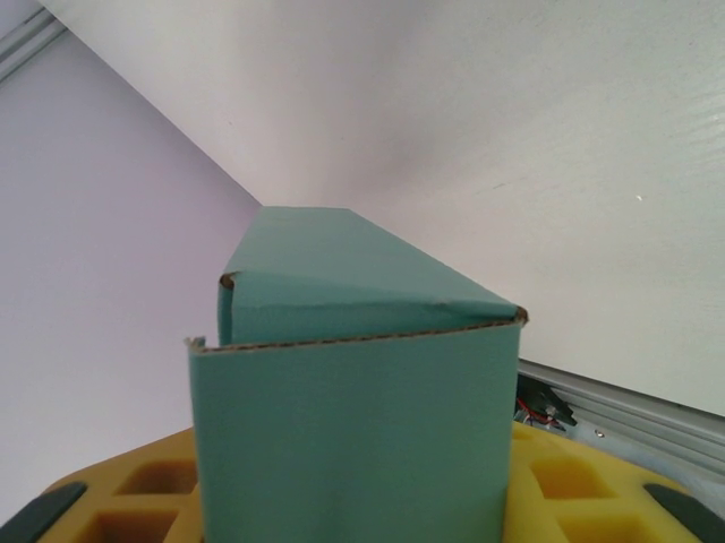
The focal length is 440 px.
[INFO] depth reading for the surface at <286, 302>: 5.5 cm.
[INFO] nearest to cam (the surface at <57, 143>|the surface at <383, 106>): The surface at <383, 106>.
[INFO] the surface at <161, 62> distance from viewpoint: 46.3 cm.
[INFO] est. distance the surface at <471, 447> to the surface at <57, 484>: 6.0 cm.
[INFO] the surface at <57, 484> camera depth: 6.4 cm.
